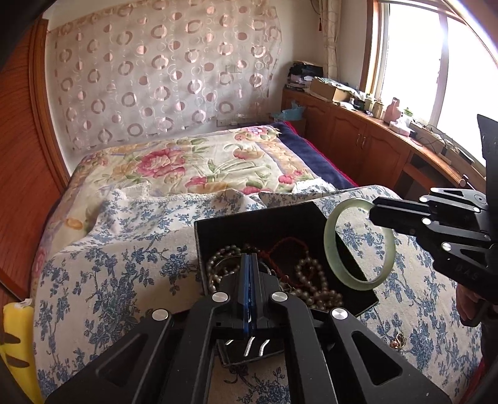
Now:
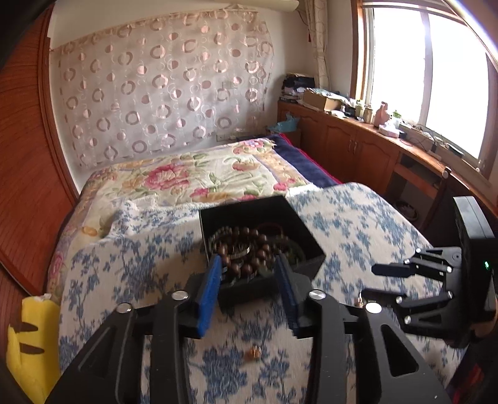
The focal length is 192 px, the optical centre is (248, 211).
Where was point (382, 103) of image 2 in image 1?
[394, 99]
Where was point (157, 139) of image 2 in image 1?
[154, 122]
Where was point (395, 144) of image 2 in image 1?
[406, 142]
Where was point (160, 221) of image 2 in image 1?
[151, 214]
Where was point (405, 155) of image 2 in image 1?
[415, 155]
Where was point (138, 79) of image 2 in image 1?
[137, 59]
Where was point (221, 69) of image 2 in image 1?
[225, 52]
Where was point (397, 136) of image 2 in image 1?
[408, 134]
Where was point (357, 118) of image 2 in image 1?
[366, 112]
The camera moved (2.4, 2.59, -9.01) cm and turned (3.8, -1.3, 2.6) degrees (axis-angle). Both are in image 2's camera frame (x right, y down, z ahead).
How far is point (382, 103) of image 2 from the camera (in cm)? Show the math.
Same point in image 1: (394, 99)
Lens distortion: too large to triangulate
Depth ≈ 107.9 cm
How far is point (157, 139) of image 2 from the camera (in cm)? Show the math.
Same point in image 1: (154, 122)
Lens distortion: too large to triangulate
Depth ≈ 170.5 cm
